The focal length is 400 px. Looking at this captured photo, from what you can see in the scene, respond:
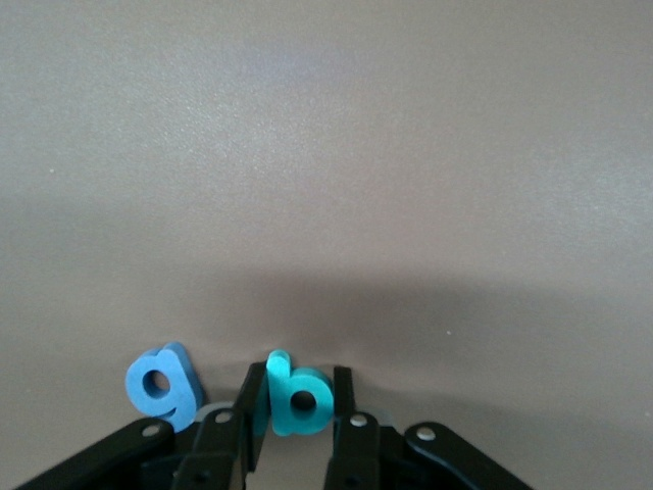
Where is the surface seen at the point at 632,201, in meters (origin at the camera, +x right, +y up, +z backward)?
(0.122, 0.018, -0.157)

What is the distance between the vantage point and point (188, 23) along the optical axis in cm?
14.7

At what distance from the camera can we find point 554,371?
0.16 m

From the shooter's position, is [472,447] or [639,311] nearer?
[472,447]

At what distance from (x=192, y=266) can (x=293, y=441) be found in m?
0.08

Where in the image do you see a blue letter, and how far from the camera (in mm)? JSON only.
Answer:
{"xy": [161, 382], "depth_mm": 156}

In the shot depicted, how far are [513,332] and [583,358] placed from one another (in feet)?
0.10

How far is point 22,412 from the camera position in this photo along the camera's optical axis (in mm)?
156

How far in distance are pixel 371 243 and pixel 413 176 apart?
3.1 centimetres

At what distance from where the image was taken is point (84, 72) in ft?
0.48

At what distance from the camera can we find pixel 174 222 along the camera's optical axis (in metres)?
0.15

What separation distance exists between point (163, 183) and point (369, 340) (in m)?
0.10

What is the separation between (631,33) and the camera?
0.15 metres

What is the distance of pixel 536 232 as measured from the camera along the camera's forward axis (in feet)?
0.51

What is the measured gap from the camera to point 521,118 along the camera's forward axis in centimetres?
15.3

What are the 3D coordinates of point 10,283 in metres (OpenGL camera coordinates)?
(-0.124, -0.014, -0.152)
